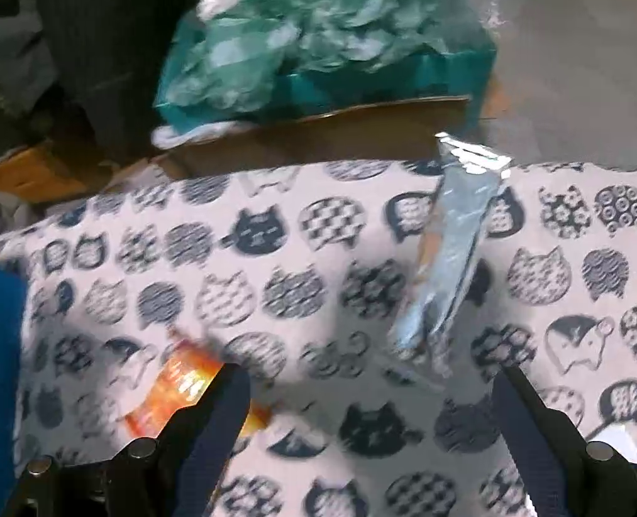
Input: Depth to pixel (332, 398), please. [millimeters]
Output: 222 millimeters.
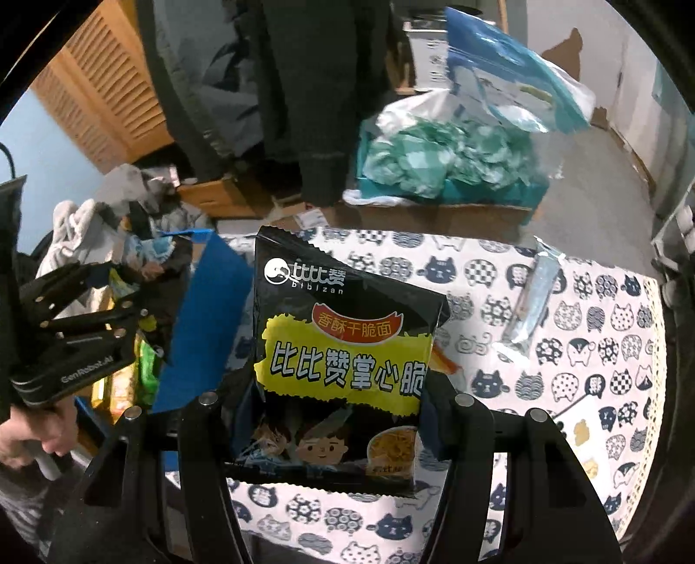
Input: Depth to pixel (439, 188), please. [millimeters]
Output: 337 millimeters.
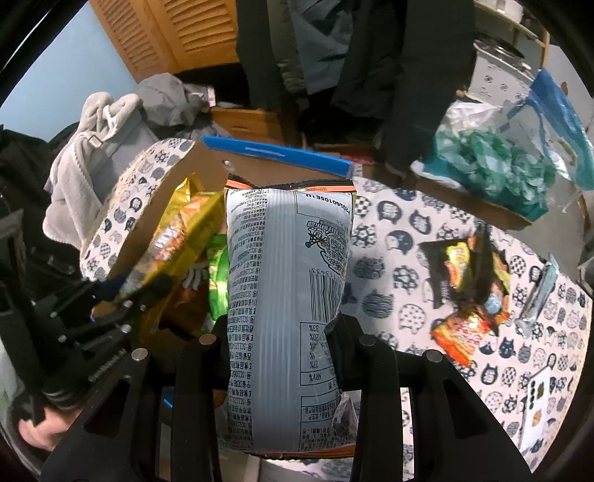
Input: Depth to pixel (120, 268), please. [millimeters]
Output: 235 millimeters.
